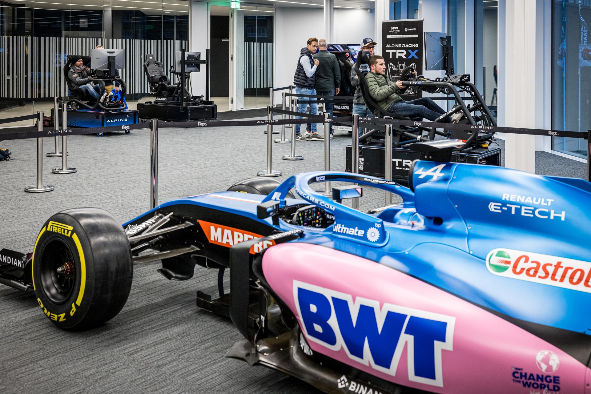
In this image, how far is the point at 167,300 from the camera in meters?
3.54

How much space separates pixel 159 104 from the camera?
1352 centimetres

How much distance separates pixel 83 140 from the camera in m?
11.2

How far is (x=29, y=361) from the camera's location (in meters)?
2.77

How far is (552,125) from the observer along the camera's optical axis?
33.2ft

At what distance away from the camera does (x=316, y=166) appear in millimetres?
8289

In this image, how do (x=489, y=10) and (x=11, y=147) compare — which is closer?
(x=11, y=147)

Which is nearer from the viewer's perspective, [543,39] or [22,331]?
[22,331]

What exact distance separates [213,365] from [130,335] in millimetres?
535

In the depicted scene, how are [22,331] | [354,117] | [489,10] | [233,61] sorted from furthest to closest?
1. [233,61]
2. [489,10]
3. [354,117]
4. [22,331]

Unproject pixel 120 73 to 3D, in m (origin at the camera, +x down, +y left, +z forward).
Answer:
(-2.97, 4.21, 15.30)

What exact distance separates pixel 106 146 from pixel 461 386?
9205 millimetres

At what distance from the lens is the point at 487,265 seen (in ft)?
7.02

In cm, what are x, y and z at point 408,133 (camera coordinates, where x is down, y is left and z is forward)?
(-73, -129, 728)

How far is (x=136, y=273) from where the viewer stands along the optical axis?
13.2ft

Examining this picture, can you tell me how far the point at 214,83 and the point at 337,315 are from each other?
17493 millimetres

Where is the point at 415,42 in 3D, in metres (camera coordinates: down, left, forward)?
(-2.40, -1.85, 9.86)

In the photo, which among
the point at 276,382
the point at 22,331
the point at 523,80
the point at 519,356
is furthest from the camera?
the point at 523,80

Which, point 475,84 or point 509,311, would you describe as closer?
point 509,311

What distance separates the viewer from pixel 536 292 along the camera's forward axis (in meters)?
2.03

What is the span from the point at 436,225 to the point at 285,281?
0.61 m

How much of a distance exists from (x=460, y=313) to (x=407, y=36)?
8479 mm

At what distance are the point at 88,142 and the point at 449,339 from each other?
989 centimetres
